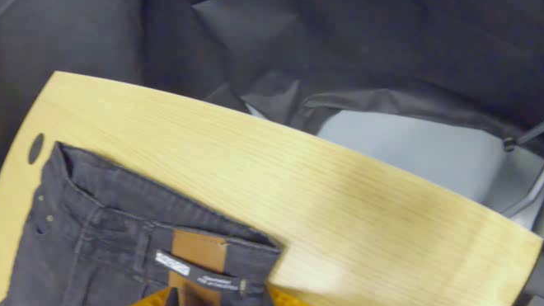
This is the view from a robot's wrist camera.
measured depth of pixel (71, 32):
371 millimetres.
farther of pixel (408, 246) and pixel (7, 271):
Pixel (7, 271).
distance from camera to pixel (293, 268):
153 millimetres.
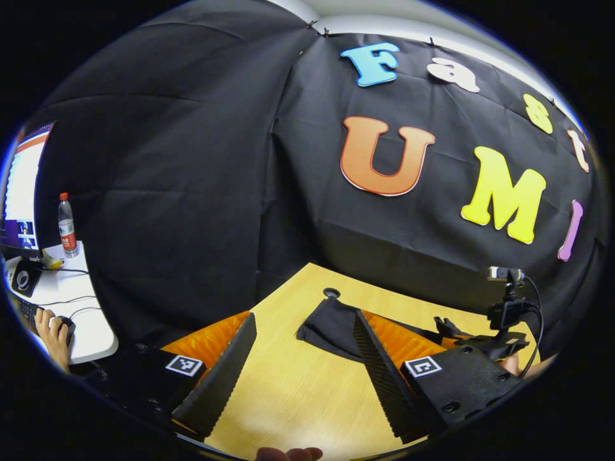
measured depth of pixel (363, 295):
628 millimetres.
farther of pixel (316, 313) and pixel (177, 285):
Pixel (177, 285).
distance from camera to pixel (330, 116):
645 millimetres.
